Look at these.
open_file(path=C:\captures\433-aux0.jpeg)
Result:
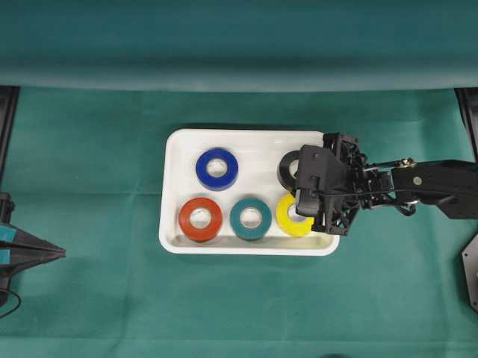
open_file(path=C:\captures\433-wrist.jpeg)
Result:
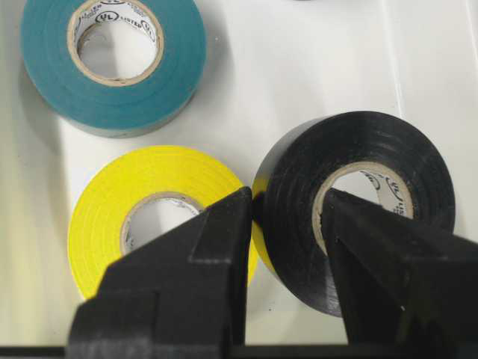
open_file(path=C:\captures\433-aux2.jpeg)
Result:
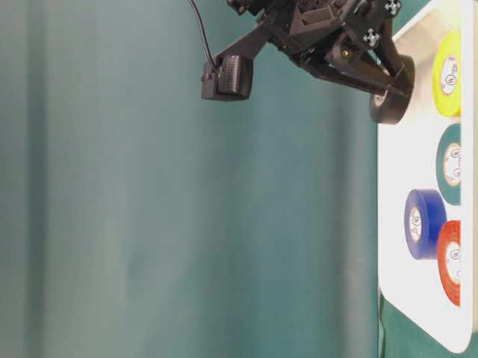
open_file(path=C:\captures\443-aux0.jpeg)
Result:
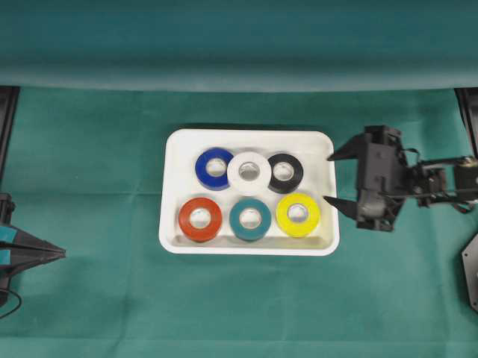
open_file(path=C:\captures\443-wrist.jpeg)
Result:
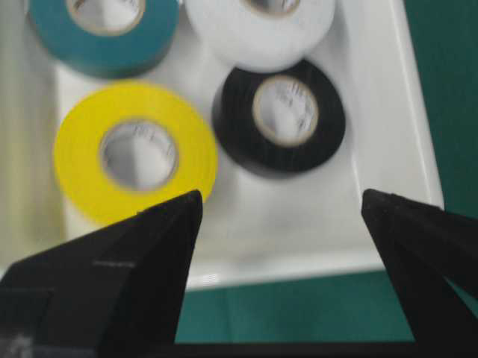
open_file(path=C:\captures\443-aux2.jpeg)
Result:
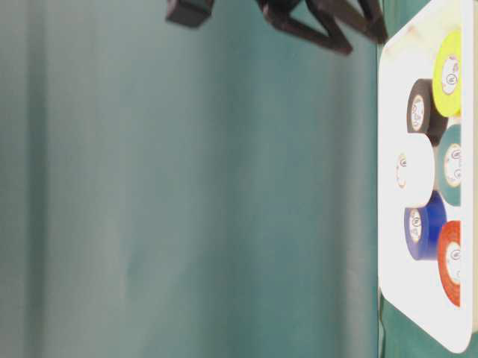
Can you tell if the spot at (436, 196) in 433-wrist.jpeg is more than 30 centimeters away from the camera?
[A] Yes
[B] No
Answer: B
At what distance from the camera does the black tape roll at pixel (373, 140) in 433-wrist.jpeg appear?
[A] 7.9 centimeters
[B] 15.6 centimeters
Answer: B
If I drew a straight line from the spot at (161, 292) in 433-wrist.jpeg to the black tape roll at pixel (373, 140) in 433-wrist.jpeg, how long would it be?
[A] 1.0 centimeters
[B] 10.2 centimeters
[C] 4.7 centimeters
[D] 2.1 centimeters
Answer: B
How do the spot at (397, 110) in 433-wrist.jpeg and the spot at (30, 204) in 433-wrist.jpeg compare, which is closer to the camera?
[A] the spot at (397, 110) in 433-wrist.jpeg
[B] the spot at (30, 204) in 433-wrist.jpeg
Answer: B
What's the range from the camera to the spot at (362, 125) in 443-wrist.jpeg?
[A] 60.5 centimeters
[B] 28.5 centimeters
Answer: B
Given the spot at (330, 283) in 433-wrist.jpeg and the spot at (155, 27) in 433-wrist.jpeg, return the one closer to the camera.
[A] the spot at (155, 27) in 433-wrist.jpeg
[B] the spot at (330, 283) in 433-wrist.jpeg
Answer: B
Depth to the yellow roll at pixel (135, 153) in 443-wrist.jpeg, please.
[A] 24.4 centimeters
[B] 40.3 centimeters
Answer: A
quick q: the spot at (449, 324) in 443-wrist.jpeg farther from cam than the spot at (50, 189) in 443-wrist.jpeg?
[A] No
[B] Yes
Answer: A
